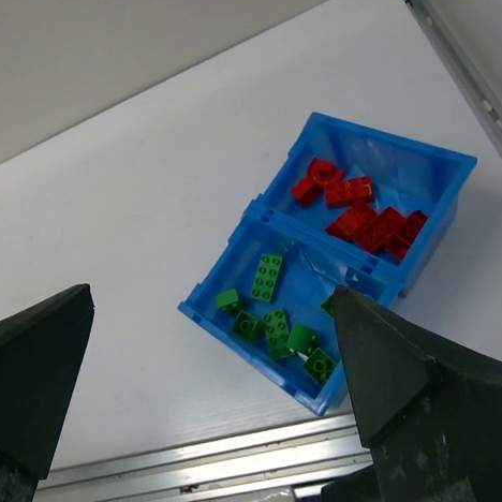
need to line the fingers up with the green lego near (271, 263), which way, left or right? Looks like right.
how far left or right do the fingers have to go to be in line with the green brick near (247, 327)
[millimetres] Roughly 31 millimetres right for the green brick near (247, 327).
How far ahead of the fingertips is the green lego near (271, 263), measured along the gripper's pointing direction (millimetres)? 270 millimetres ahead.
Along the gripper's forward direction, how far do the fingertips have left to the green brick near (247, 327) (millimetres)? 191 millimetres in the pointing direction.
